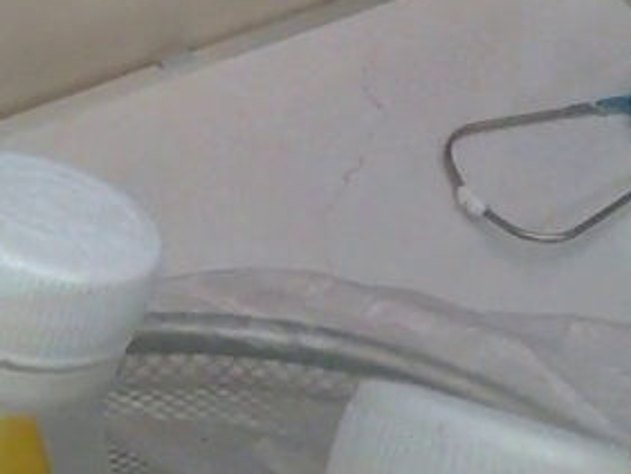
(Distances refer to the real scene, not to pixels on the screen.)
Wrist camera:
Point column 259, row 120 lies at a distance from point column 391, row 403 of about 475 mm.
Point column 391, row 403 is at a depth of 95 mm.
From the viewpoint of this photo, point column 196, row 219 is 514 mm away.
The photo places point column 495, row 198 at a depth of 549 mm.
